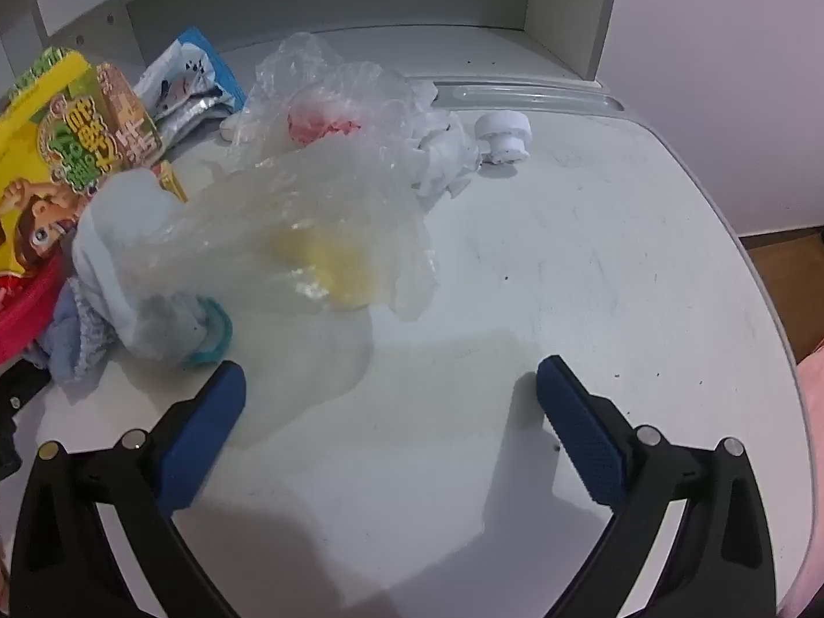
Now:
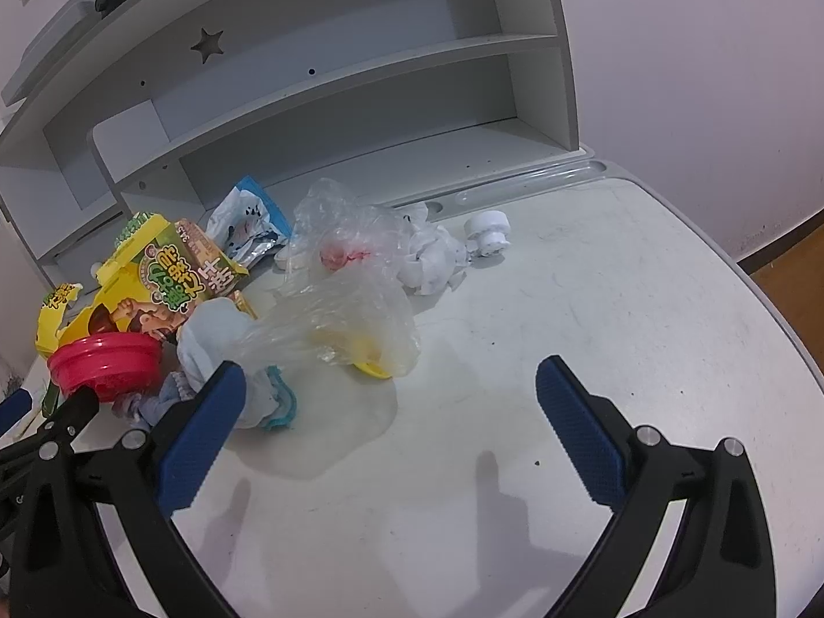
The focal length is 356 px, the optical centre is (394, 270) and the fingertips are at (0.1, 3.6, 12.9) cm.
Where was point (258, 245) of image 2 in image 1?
[195, 103]
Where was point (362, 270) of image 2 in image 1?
[350, 148]
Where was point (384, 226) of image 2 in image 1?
[387, 93]
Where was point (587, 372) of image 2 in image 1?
[611, 338]
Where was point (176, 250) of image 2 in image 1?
[93, 105]
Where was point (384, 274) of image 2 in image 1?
[383, 159]
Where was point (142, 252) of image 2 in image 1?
[46, 106]
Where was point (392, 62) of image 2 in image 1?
out of view
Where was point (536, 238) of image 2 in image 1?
[553, 159]
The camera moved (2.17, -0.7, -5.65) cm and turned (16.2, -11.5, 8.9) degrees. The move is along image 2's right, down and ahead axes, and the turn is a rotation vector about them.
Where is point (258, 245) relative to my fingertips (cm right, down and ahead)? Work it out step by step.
Match in image 1: (195, 103)
Lens distortion: too large to triangulate
Estimated depth: about 27.6 cm
Right of the camera: about -11.2 cm
Down from the camera: about -2.1 cm
Offset = (right, down, depth) - fingertips = (-11.2, -2.1, 27.6) - (0.1, 3.6, 12.9) = (-11.3, -5.7, 14.7) cm
If I closed now, would that point be between the fingertips? no
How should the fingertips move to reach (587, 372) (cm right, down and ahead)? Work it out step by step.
Match in image 1: (611, 338)
Lens distortion: noticeable, but triangulation still works here
Without the rotation = (611, 338) rotated by (-16.2, 11.5, -8.9) degrees = (774, 422)
Disparity in x = 774 - 587 = 187 px
Pixels from centre = 774 - 394 = 380 px
Depth = (focal length * move right - pixels from centre * move ahead) / disparity = (356 * 2.17 - 380 * (-5.65)) / 187 = (772.52 - (-2147)) / 187 = 2919.52 / 187 = 15.6 cm
Right of the camera: about 9.8 cm
Down from the camera: about 5.2 cm
Offset = (right, down, depth) - fingertips = (9.8, 5.2, 15.6) - (0.1, 3.6, 12.9) = (9.7, 1.6, 2.7) cm
If I closed now, would that point be between the fingertips? no
